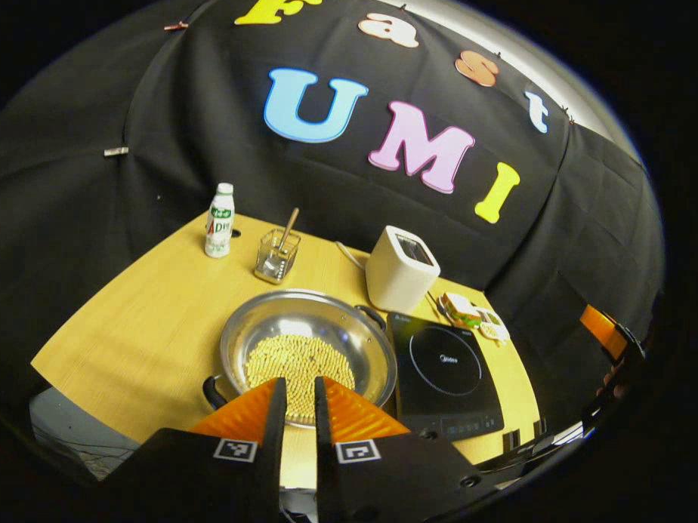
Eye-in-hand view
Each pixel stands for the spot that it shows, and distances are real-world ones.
The distance from the spot at 443,275 to the spot at 190,108 is 131.6 cm.
The distance from the spot at 465,355 to the spot at 481,396 is 12.5 cm.
The distance from the spot at 123,219 to the spot at 217,383 is 84.0 cm.
As far as I can tell, the spot at 317,342 is 40.6 cm from the camera.
The z-distance from the camera to the spot at 190,108 is 54.2 cm.
The depth of the spot at 465,355 is 46.4 cm.
The camera sees the spot at 443,275 at a depth of 111.1 cm.
